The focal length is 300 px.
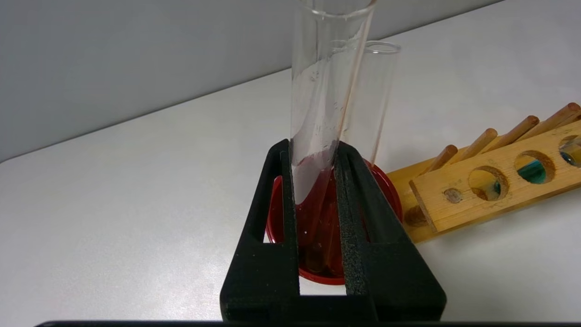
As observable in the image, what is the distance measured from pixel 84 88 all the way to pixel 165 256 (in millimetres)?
182

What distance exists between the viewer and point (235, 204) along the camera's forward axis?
0.29 m

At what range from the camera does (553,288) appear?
233 mm

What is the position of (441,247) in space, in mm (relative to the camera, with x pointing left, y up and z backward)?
(-126, -70, -252)

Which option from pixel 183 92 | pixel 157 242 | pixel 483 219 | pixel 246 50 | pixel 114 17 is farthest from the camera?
pixel 183 92

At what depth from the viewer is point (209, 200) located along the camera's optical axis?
290 mm

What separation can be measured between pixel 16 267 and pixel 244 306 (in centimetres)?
34.0

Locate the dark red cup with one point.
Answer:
[388, 188]

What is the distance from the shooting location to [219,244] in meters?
0.27

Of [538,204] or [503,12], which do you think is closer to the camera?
[538,204]

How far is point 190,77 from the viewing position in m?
0.31

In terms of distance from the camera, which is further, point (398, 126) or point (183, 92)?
point (183, 92)

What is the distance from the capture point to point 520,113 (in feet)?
0.95

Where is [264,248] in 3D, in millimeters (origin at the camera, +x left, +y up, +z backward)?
(7, -23, -81)

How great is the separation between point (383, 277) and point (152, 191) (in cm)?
27.9

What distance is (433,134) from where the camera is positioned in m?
0.29

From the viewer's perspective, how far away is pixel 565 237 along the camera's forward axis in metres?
0.25

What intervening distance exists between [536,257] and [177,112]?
363mm
